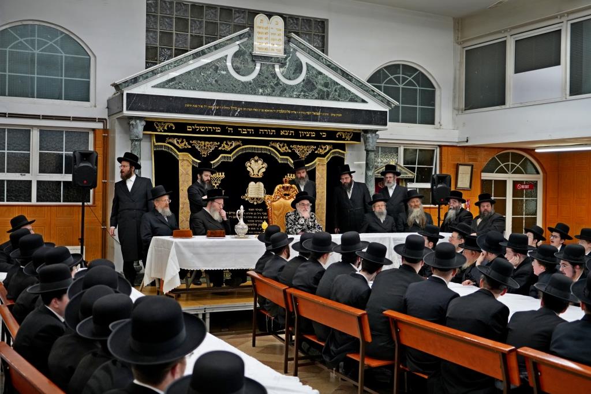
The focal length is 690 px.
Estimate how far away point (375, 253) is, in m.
6.235
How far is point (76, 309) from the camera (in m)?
3.585
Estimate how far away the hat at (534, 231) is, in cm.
920.0
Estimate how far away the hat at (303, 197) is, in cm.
975.0
